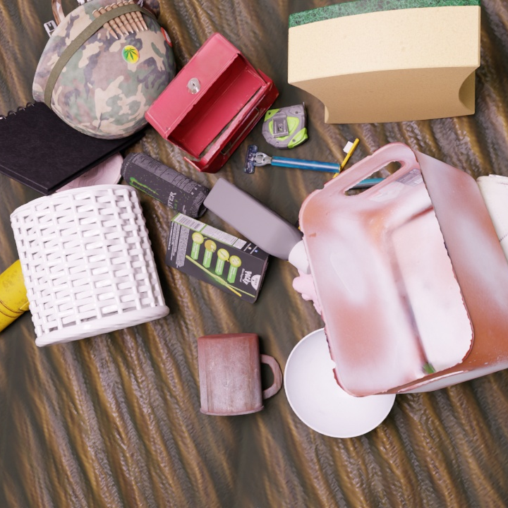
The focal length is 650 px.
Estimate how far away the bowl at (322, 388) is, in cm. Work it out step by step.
Opposite edges: (291, 350), (376, 428)
Actual size parallel to the image plane ≈ 15.5 cm
Size in the image = √((376 − 291)² + (428 − 350)²) = 115 px
Distance = focal length × actual size / size in the image = 650 × 15.5 / 115 = 87.6 cm
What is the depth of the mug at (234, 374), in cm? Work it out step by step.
Opposite edges: (198, 374), (282, 374)
Actual size parallel to the image plane ≈ 11.8 cm
Size in the image = 282 − 198 = 84 px
Distance = focal length × actual size / size in the image = 650 × 11.8 / 84 = 91.3 cm
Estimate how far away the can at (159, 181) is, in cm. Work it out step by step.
Opposite edges: (122, 163), (206, 209)
Actual size parallel to the image plane ≈ 14.1 cm
Size in the image = √((206 − 122)² + (209 − 163)²) = 96 px
Distance = focal length × actual size / size in the image = 650 × 14.1 / 96 = 95.5 cm
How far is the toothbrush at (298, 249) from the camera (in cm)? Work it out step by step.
Opposite edges: (348, 141), (298, 272)
Actual size parallel to the image plane ≈ 19.7 cm
Size in the image = √((348 − 298)² + (272 − 141)²) = 140 px
Distance = focal length × actual size / size in the image = 650 × 19.7 / 140 = 91.5 cm
